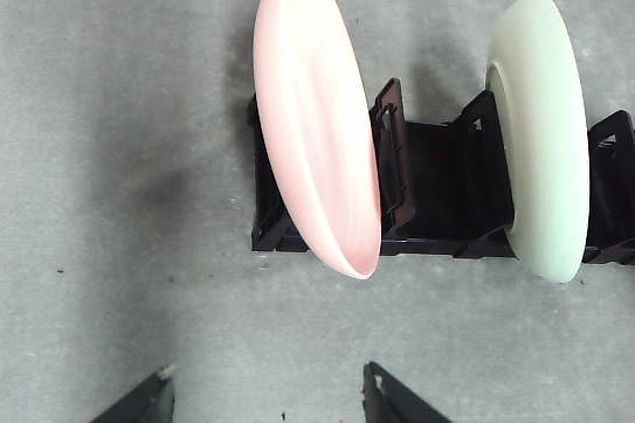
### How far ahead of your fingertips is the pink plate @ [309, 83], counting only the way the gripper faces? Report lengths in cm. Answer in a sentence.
In the pointing direction, the distance still to close between the jaws and the pink plate @ [309, 83] is 28.1 centimeters.

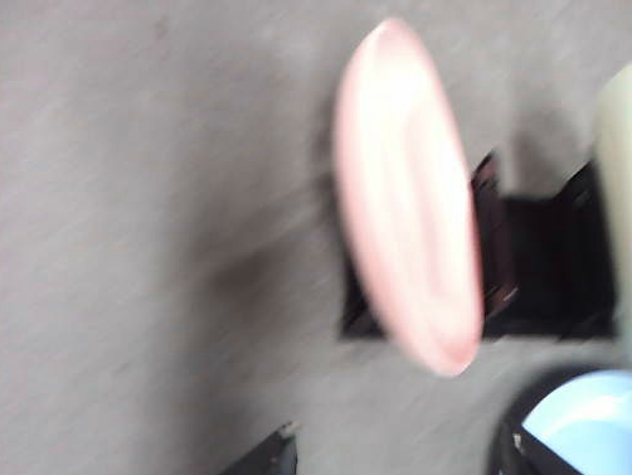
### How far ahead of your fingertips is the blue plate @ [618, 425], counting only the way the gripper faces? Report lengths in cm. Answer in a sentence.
In the pointing direction, the distance still to close between the jaws and the blue plate @ [618, 425] is 26.6 centimeters.

